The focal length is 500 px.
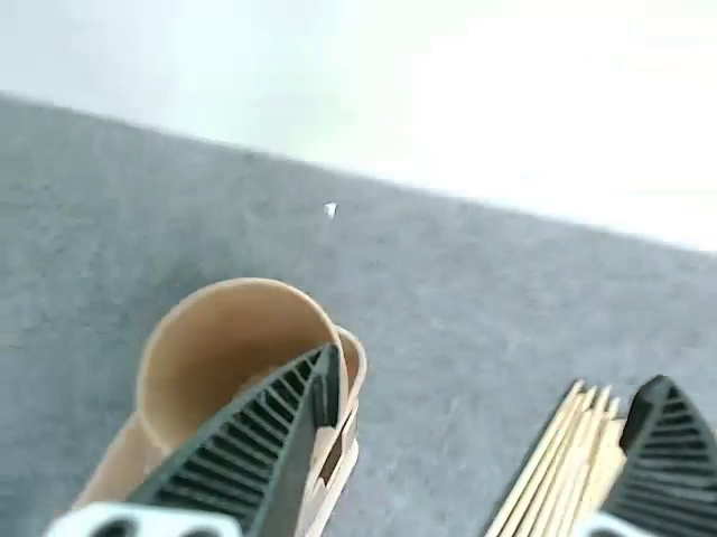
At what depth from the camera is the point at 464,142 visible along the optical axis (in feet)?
1.471

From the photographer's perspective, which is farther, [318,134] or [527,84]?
[318,134]

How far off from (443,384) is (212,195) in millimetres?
284

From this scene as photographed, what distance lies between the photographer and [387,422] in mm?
370

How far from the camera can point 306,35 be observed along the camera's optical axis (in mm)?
392

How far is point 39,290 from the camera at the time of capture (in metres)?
0.427

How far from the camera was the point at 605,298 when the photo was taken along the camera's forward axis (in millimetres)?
440

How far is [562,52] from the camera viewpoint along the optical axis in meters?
0.361

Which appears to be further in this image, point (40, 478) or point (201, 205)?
point (201, 205)

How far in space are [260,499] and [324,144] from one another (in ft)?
1.421

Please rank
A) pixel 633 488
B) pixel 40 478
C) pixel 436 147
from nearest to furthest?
pixel 633 488 → pixel 40 478 → pixel 436 147

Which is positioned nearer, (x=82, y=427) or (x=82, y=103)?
(x=82, y=427)

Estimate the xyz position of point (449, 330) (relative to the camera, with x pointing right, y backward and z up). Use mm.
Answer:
(66, -415, -50)

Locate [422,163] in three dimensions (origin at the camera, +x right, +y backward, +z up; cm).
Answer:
(5.1, -47.8, 10.0)

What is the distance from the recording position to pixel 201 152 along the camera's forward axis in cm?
52.1

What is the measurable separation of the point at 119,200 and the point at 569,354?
1.405 ft

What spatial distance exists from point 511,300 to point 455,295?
48 mm

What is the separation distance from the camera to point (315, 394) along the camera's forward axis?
0.382 feet

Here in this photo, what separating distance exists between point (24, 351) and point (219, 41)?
0.952 feet

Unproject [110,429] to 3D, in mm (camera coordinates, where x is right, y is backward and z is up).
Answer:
(-185, -363, -114)

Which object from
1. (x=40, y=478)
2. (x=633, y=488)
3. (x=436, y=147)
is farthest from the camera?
(x=436, y=147)

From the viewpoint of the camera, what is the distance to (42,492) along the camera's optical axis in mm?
337

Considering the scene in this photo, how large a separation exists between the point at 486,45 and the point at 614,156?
0.149m
